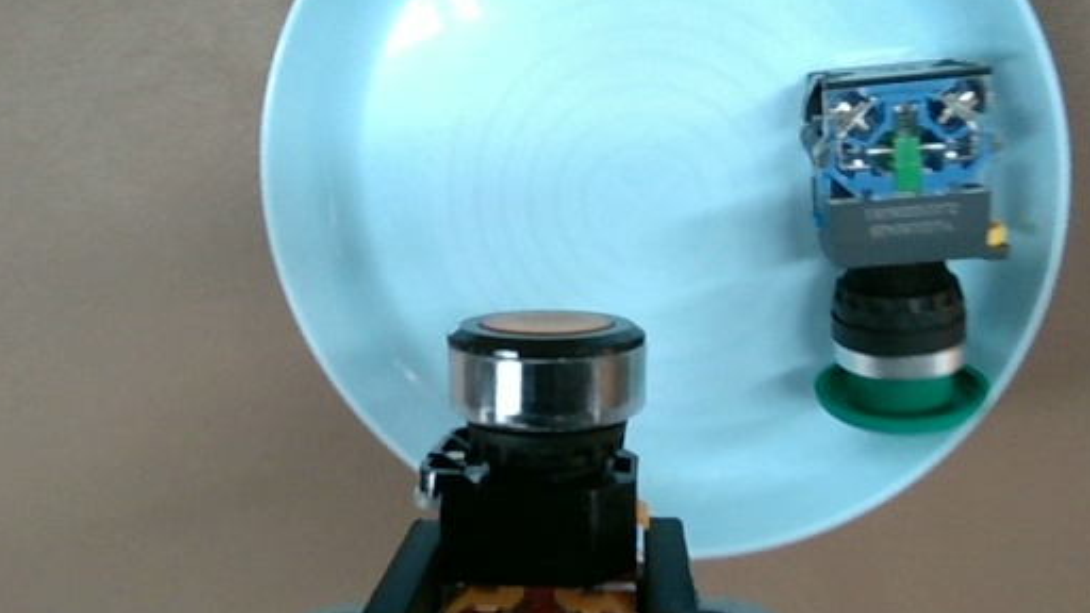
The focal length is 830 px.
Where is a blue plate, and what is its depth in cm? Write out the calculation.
Location: (550, 52)
Endpoints: (284, 32), (1058, 275)
Apparent size = √((1058 - 284)² + (275 - 32)²) = 811 px
Physical size ≈ 18.1 cm
Depth = focal length · physical size / apparent size = 830 · 18.1 / 811 = 18.5 cm
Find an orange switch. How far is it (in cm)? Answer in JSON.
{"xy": [541, 586], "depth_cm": 13.8}
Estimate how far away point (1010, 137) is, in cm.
17.7
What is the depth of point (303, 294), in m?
0.214
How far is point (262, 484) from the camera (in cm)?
26.0
